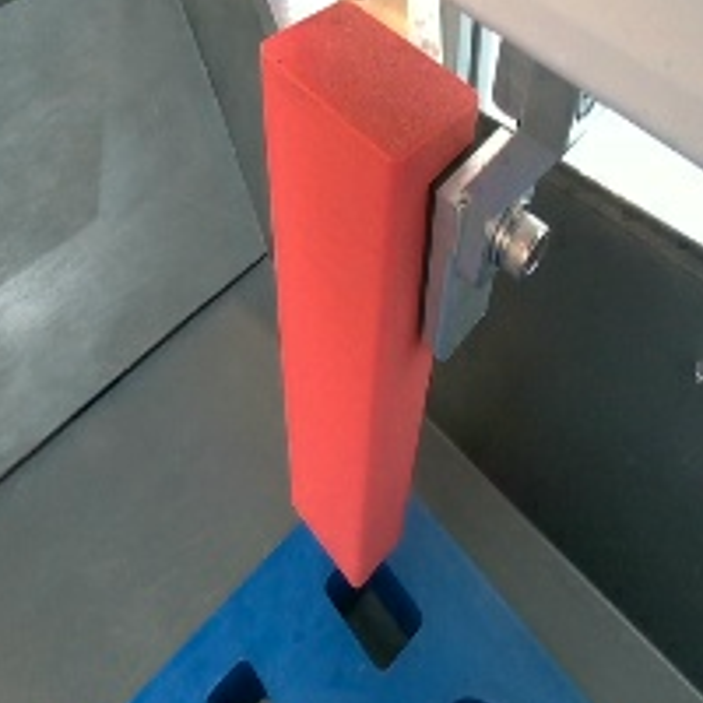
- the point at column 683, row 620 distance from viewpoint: 26.8 centimeters
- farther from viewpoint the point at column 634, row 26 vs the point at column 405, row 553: The point at column 405, row 553
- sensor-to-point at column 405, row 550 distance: 26.9 centimeters
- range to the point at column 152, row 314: 41.1 centimeters
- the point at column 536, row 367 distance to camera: 29.3 centimeters
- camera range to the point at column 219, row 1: 40.2 centimeters
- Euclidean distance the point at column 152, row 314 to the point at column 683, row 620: 36.6 centimeters
